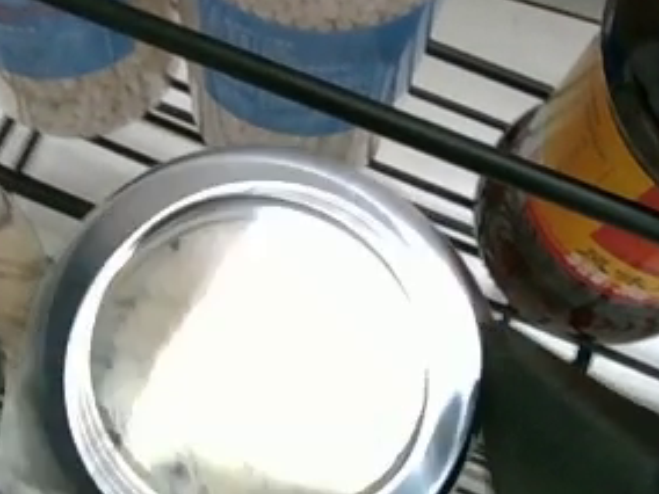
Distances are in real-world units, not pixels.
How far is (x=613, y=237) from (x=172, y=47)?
96mm

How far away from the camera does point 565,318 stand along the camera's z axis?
9.28 inches

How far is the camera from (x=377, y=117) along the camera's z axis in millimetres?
153

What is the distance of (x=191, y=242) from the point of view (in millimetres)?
141

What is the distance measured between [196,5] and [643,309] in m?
0.12

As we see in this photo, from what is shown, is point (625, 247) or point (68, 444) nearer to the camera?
point (68, 444)

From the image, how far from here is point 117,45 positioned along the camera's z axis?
0.21 m

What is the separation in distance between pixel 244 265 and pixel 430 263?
0.03 m

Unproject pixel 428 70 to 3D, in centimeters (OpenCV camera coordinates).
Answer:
(4.5, -8.1, 42.2)

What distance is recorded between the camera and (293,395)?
0.14m

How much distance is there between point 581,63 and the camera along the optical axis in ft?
0.60

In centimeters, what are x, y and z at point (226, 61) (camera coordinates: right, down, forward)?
(-1.7, -3.1, 15.2)

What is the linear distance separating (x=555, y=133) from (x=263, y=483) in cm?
10.2

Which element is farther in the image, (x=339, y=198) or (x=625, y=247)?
(x=625, y=247)

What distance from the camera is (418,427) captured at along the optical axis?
135 millimetres

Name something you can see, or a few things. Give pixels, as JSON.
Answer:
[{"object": "silver-lidded glass jar", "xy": [249, 383]}]

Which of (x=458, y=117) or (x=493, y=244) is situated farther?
(x=458, y=117)

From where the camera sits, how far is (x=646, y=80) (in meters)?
0.14
